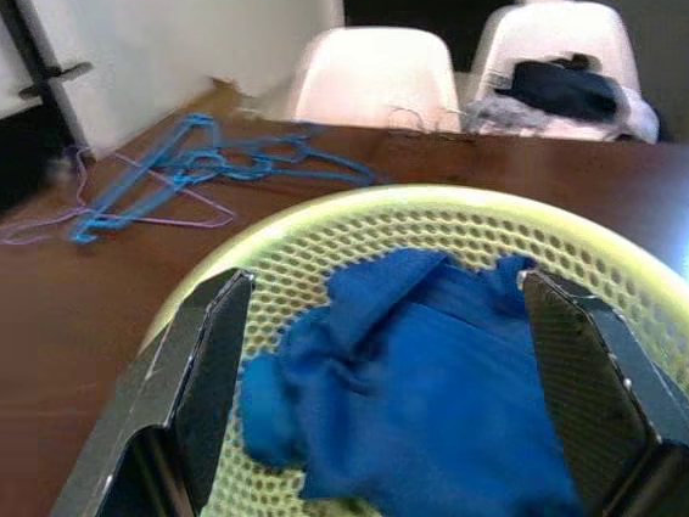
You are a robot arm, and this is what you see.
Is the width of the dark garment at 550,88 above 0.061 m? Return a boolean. true
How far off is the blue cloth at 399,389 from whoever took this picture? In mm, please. 275 mm
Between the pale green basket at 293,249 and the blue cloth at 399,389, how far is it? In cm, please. 13.2 cm
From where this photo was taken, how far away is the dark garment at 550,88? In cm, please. 93.8 cm
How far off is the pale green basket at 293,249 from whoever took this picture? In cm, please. 36.1 cm
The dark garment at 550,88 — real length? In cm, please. 19.4 cm
